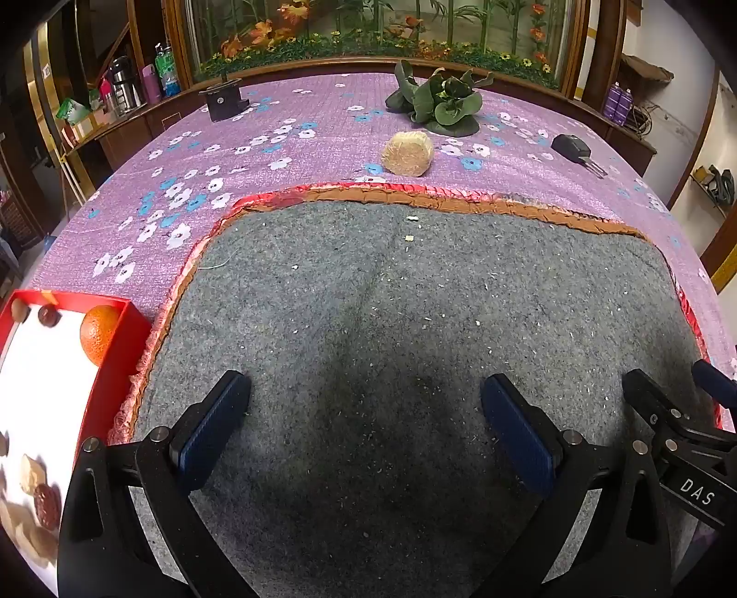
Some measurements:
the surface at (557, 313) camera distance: 13.3 centimetres
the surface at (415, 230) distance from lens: 16.5 centimetres
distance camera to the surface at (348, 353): 12.2 centimetres
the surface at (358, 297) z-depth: 13.8 centimetres
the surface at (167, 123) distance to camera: 93.6 centimetres
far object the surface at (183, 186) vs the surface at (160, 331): the surface at (183, 186)
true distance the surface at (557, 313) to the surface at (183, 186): 32.5 centimetres
